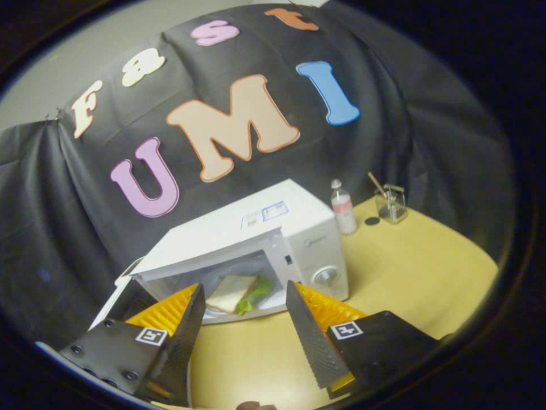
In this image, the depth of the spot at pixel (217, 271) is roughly 51 centimetres.
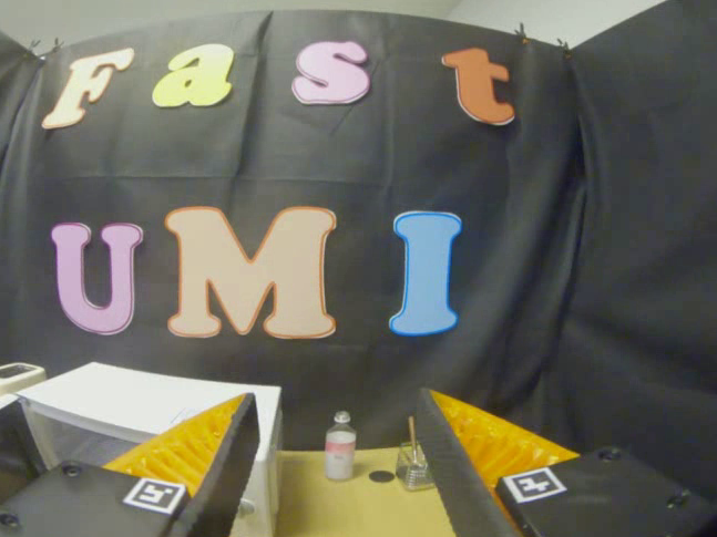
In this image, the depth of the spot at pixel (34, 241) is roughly 61 centimetres.
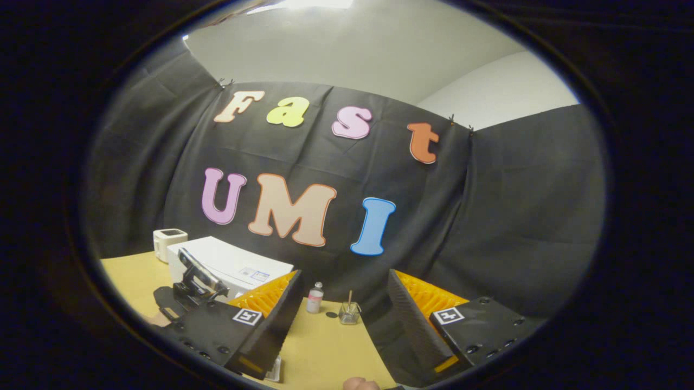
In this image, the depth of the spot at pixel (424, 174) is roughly 82 centimetres.
